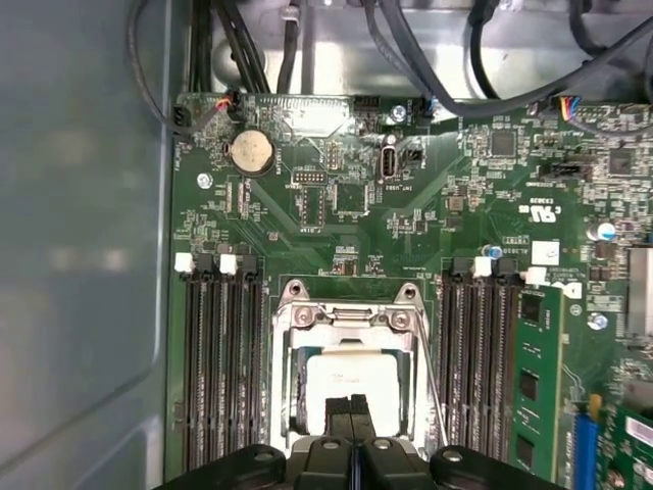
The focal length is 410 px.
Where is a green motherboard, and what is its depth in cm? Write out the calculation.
Location: (511, 216)
Edge pixels: (170, 285), (627, 295)
Size in the image = √((627 − 170)² + (295 − 285)²) = 457 px
Physical size ≈ 22.4 cm
Distance = focal length × physical size / size in the image = 410 × 22.4 / 457 = 20.1 cm
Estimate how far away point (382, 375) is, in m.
0.19
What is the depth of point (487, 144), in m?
0.20
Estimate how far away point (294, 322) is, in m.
0.19
